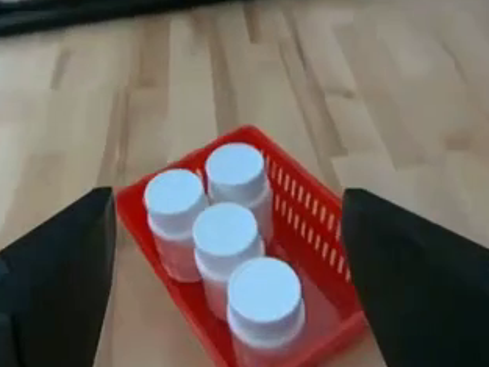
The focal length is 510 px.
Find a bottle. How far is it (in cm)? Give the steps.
Position in the image: (227, 231)
Edge pixels: (199, 268), (263, 250)
Size in pixels = sqrt((263 - 199)^2 + (268 - 250)^2) = 66 px
Physical size: about 3.6 cm
Depth = focal length * physical size / size in pixels = 510 * 3.6 / 66 = 27.8 cm
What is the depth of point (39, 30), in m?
0.64
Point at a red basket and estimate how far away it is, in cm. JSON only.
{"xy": [306, 244], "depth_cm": 33.7}
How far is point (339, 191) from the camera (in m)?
0.37
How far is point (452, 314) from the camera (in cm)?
6.9
